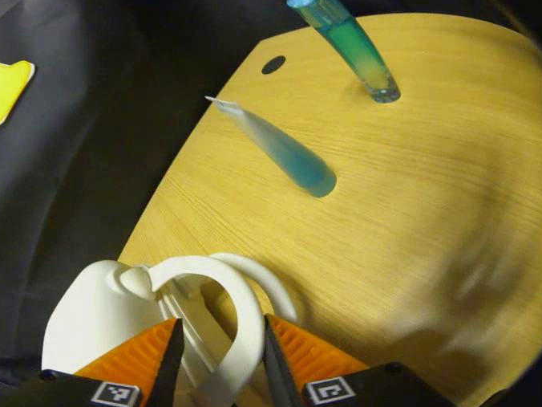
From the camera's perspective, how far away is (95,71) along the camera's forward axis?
32.1cm

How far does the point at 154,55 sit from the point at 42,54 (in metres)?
0.226

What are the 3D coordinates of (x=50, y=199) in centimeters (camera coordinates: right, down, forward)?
(-39.3, -1.4, 33.7)

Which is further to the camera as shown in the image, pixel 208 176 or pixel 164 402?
pixel 208 176

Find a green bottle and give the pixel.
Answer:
(348, 41)

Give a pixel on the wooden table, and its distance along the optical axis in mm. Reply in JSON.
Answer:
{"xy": [432, 185], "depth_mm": 185}

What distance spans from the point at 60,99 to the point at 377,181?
495 millimetres

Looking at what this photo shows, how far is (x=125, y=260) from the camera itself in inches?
17.24

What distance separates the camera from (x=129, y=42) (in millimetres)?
339

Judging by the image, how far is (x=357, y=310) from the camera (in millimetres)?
172

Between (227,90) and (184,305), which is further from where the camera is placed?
(227,90)

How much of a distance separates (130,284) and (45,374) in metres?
0.127

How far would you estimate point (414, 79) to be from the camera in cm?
23.8

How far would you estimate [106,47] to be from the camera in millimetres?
314

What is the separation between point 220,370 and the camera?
10.7 centimetres

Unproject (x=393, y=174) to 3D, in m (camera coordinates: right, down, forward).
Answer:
(0.112, -0.030, 0.213)

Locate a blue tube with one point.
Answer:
(284, 150)

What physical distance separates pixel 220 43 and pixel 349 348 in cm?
62.9

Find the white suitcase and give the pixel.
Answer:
(95, 314)

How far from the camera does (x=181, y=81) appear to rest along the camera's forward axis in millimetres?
438

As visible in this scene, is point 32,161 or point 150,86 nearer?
point 32,161
